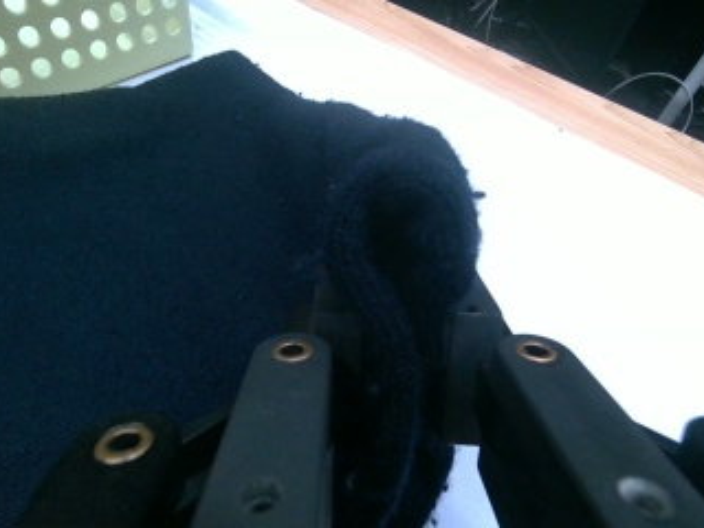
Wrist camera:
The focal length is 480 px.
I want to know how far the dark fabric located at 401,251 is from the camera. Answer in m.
0.08 m
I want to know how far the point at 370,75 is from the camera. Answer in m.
0.30 m
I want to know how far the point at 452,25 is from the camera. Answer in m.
1.59 m
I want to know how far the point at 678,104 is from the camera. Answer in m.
1.31 m
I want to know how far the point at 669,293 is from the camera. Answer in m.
0.21 m
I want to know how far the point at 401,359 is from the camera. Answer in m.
0.08 m
